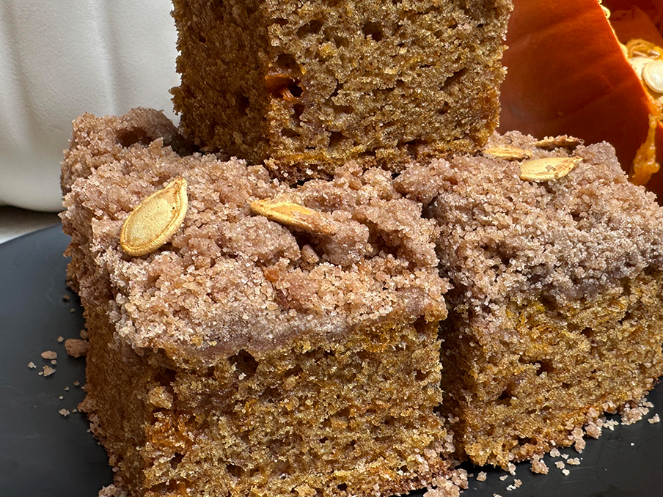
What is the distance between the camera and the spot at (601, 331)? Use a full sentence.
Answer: In camera coordinates, the spot at (601, 331) has a depth of 0.265 m.
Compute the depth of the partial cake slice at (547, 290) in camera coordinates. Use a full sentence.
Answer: The partial cake slice at (547, 290) has a depth from the camera of 0.254 m.
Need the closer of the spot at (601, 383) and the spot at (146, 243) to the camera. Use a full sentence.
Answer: Comparing the spot at (601, 383) and the spot at (146, 243), the smaller distance from the camera belongs to the spot at (146, 243).
